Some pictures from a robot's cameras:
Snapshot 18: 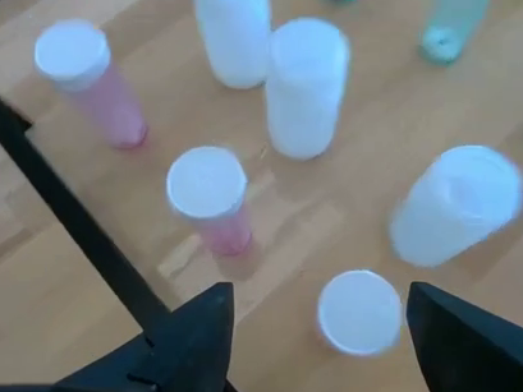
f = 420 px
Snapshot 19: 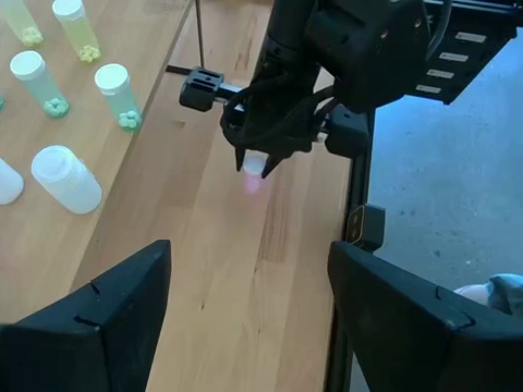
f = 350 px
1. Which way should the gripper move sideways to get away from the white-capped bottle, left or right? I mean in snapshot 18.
left
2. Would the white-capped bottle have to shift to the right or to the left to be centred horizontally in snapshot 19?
right
